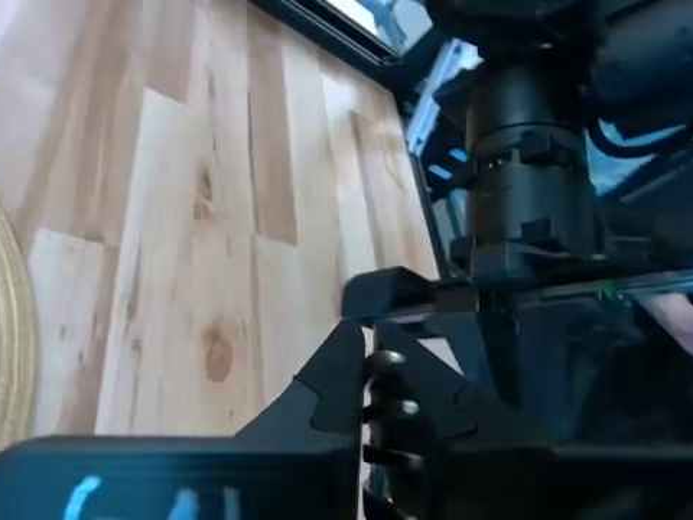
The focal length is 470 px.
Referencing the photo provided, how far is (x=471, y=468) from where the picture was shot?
0.05m

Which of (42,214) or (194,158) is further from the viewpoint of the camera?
(194,158)

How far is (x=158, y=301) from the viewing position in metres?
0.28

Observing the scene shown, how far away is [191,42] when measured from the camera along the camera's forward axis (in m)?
0.41

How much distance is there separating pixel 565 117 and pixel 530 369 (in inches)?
4.32

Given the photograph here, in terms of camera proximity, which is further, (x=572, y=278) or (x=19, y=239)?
(x=19, y=239)

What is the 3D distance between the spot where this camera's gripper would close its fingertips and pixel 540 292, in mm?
104

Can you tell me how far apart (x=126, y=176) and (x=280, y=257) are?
0.405 feet

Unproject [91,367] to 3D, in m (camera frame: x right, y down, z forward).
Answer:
(-0.131, 0.056, 0.235)

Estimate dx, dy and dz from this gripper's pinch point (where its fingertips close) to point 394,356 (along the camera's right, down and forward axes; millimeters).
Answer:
(2, -3, -25)

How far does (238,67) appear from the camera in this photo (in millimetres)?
446

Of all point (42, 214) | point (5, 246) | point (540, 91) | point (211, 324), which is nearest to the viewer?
point (540, 91)

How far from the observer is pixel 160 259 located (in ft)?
0.96

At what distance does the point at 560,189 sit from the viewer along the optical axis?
0.629 ft

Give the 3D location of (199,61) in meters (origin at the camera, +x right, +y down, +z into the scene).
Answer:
(-0.130, -0.176, 0.410)

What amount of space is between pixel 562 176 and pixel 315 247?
0.23 m

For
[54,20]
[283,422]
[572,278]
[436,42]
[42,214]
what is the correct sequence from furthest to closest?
[436,42], [54,20], [42,214], [572,278], [283,422]

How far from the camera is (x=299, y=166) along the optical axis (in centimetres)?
43.4

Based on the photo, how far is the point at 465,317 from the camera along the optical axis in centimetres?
19.4

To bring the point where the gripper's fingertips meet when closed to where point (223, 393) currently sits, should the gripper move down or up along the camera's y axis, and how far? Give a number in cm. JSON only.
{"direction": "down", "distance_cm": 6.0}

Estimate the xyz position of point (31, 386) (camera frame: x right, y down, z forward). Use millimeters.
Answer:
(-148, 59, 212)

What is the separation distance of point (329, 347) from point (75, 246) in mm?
229

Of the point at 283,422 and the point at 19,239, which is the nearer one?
the point at 283,422

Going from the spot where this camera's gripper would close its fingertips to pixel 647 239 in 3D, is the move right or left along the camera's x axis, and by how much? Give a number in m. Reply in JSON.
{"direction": "right", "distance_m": 0.092}

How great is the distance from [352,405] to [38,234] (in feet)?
0.82

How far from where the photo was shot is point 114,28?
0.36 metres
